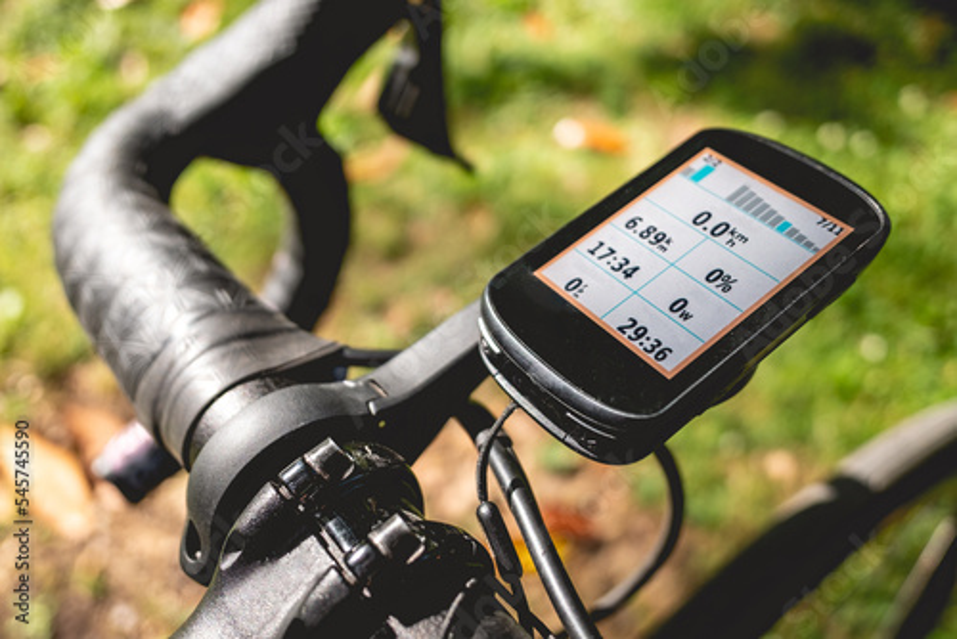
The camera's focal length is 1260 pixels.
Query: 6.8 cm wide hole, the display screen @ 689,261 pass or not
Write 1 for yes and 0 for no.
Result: 1
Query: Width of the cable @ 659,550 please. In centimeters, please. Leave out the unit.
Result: 0.5
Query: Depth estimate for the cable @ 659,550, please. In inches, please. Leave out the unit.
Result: 13.4
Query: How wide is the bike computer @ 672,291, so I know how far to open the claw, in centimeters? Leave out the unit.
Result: 5.3
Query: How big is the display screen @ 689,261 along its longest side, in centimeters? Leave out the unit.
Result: 6.2
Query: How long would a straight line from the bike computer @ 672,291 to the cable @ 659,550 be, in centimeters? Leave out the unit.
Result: 8.6
